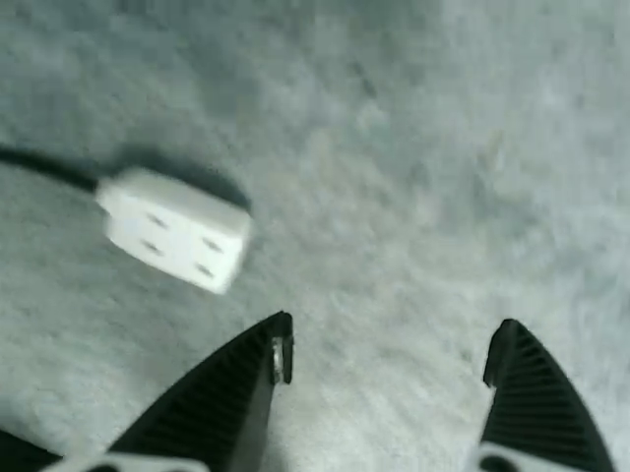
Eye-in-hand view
In camera coordinates, the outlet block located at <175, 229> has a depth of 0.164 m.
Of the spot at <279, 183> and the spot at <88, 356>, the one with the larger depth is the spot at <88, 356>.
Measured from the camera, the farther of the spot at <346, 373> and the spot at <515, 445> is the spot at <346, 373>.
Ranking the spot at <128, 399> and the spot at <62, 73> by depth, the farther comes out as the spot at <128, 399>.
From the lens, the spot at <178, 225> is about 0.163 m away.
The spot at <128, 399> lies at a distance from the outlet block located at <175, 229> of about 0.118 m.
